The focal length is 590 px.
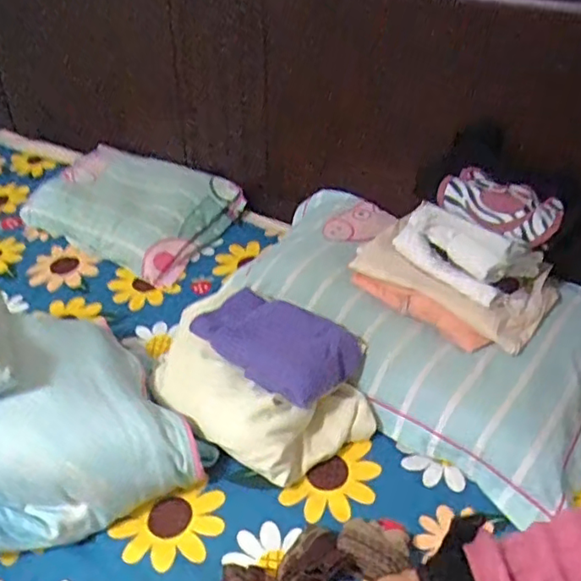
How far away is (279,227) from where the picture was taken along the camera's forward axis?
4.641 ft

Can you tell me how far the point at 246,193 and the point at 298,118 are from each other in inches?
15.05

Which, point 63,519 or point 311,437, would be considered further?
point 311,437

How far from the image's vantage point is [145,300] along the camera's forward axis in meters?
1.206

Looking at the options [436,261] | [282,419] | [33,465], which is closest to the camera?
[33,465]

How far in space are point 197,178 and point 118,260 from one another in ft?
0.985

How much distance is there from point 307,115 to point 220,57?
0.250 metres

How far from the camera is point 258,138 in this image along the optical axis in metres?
1.265

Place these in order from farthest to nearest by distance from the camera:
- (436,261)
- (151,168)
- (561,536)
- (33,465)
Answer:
(151,168) > (436,261) > (33,465) > (561,536)

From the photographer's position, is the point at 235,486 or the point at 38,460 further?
the point at 235,486

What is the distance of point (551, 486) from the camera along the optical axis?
802 millimetres

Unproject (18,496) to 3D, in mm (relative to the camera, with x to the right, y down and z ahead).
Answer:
(-361, 272, 777)

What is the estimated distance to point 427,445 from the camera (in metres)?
0.883

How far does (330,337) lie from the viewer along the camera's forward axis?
3.166ft

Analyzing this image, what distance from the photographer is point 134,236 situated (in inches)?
53.36

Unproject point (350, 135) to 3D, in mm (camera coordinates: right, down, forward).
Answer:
(108, -279, 1056)

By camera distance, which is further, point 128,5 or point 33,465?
point 128,5

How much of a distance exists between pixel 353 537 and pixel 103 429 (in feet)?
1.192

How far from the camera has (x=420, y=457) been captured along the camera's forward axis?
883 mm

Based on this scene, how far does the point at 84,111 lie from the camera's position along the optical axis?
168.6cm

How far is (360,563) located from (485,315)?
1.349 ft

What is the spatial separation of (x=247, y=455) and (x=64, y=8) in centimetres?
124.0

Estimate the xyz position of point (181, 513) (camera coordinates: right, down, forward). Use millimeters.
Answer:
(-158, 323, 849)
